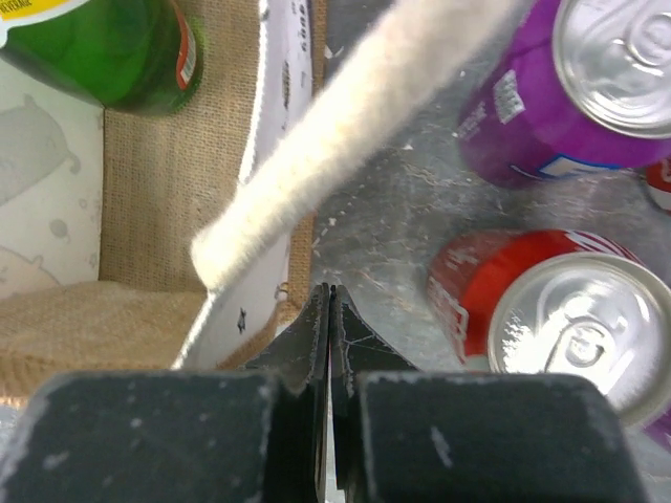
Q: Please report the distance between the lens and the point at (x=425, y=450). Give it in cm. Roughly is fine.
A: 3 cm
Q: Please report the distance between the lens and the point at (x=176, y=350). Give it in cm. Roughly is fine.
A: 14 cm
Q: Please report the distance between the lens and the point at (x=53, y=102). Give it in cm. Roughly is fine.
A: 21 cm
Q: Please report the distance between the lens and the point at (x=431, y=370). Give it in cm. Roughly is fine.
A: 23 cm
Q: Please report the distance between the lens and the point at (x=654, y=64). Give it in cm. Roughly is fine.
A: 11 cm
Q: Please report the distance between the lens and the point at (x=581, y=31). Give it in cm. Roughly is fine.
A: 11 cm
